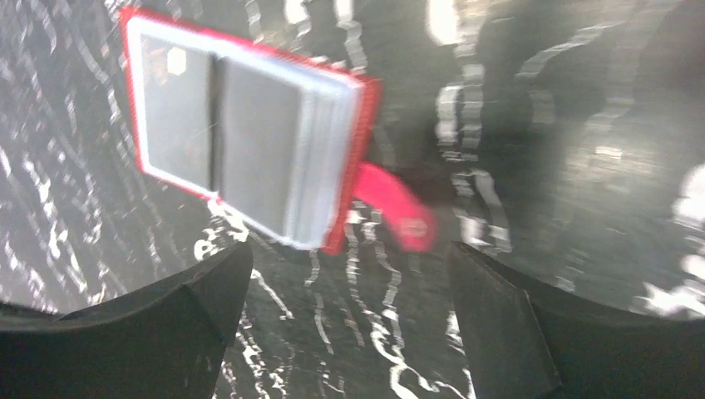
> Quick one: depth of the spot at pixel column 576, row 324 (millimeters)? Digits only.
63
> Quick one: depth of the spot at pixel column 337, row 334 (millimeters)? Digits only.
251
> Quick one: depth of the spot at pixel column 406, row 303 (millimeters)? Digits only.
216
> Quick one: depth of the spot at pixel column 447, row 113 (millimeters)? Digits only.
162
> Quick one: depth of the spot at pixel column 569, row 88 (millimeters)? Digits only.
140
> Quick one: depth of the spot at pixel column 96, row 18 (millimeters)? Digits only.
220
